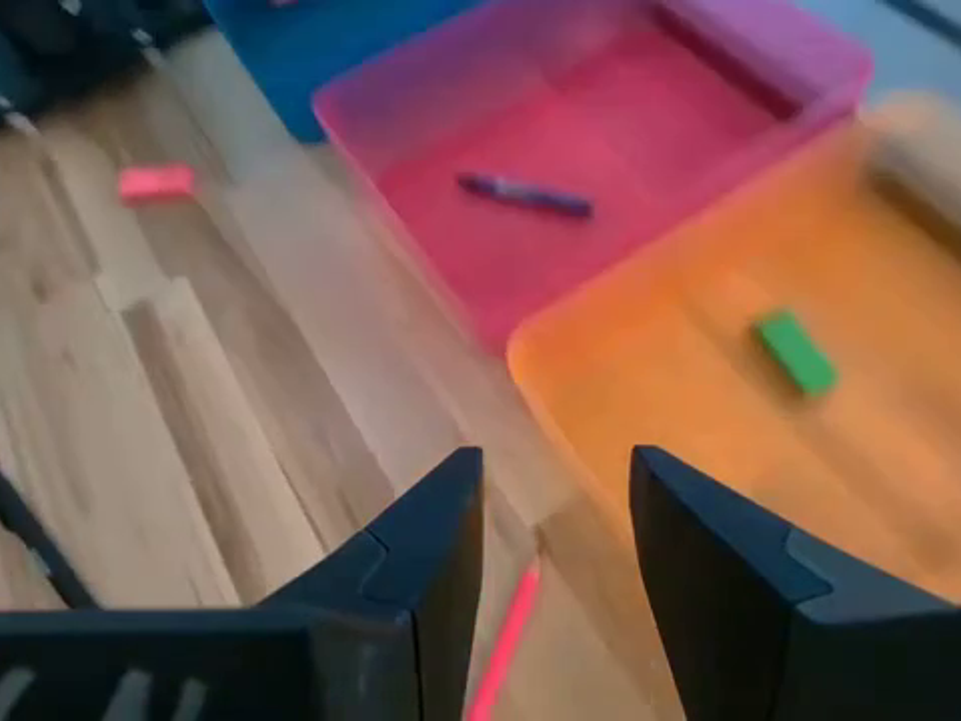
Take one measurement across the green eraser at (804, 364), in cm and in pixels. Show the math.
Physical span ≈ 4.7 cm
Opposite edges: (769, 316), (825, 391)
Span in pixels = √((825 - 769)² + (391 - 316)²) = 94 px
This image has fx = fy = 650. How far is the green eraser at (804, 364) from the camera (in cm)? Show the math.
Depth = focal length · physical span / span in pixels = 650 · 4.7 / 94 = 32.5 cm
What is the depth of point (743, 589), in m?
0.067
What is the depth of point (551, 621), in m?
0.289
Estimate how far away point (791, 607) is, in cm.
5.9
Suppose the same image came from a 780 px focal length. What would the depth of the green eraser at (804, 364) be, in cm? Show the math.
Depth = focal length · physical span / span in pixels = 780 · 4.7 / 94 = 39.0 cm
